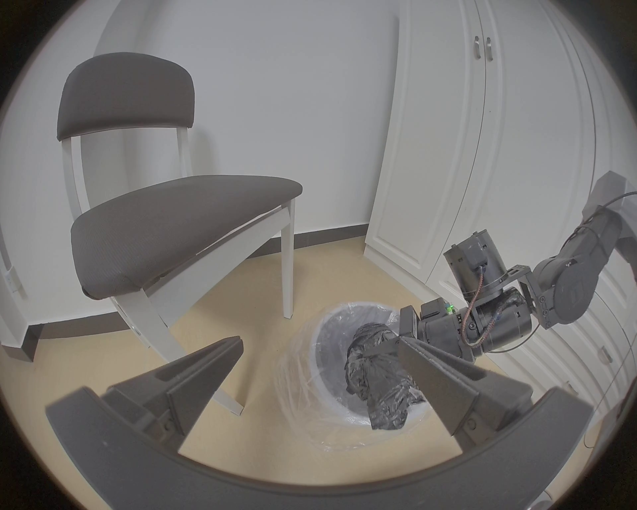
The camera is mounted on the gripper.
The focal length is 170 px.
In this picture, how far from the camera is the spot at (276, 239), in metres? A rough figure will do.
0.87 m
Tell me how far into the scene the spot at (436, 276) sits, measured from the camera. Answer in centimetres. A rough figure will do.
61 cm
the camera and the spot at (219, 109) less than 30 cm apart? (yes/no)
no
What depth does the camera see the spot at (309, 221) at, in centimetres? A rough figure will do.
92 cm
